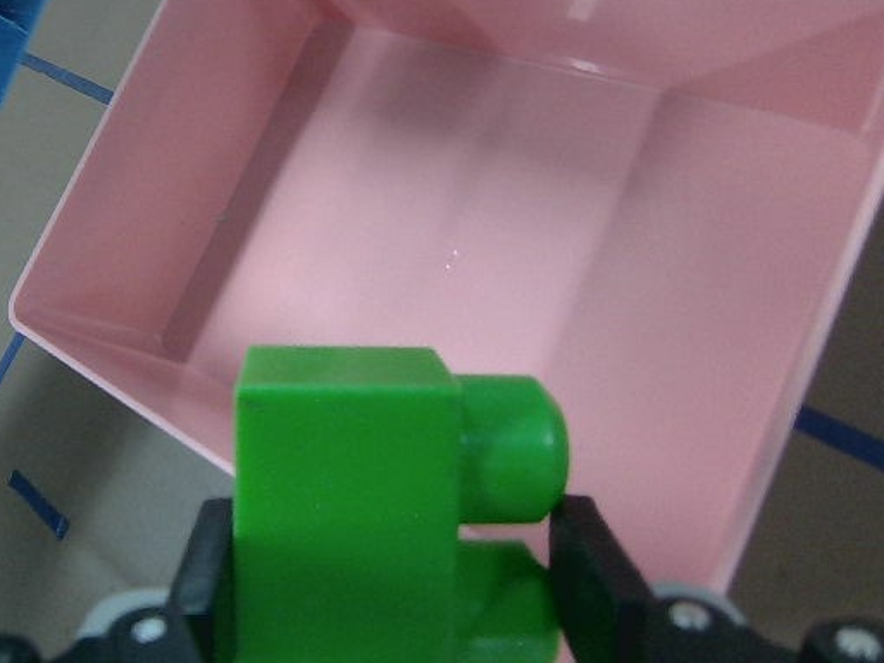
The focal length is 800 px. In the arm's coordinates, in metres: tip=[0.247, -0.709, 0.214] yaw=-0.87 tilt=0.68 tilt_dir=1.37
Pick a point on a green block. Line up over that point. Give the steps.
Green block: at (359, 498)
Going straight down, the gripper lands at: (396, 543)
Gap right in the image ≈ 0.008 m (as if seen from straight overhead; perspective puts the point's pixel left of the landing spot)
Gap up in the image ≈ 0.005 m
Image right, in the arm's axes = (cos(yaw), sin(yaw)) = (cos(-0.87), sin(-0.87)) = (0.645, -0.764)
Image up, in the arm's axes = (-sin(yaw), cos(yaw)) = (0.764, 0.645)
Move = gap right · image right + gap up · image up = 0.008 · (0.645, -0.764) + 0.005 · (0.764, 0.645) = (0.009, -0.003) m
New position = tip + move = (0.247, -0.709) + (0.009, -0.003) = (0.256, -0.712) m
Length of the move = √(0.009² + (-0.003)²) = 0.009 m
Already lined up (within 0.02 m)? 0.009 < 0.02, so yes
